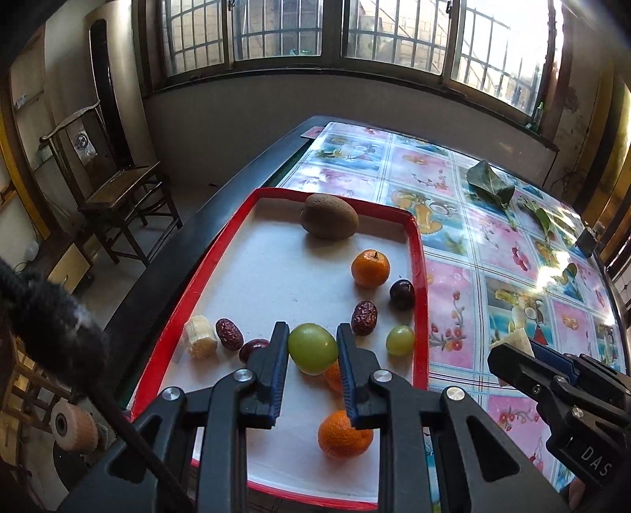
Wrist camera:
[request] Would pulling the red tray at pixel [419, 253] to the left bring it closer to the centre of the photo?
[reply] yes
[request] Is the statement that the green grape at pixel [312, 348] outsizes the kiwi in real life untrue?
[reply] yes
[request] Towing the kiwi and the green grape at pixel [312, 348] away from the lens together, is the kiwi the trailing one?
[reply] no
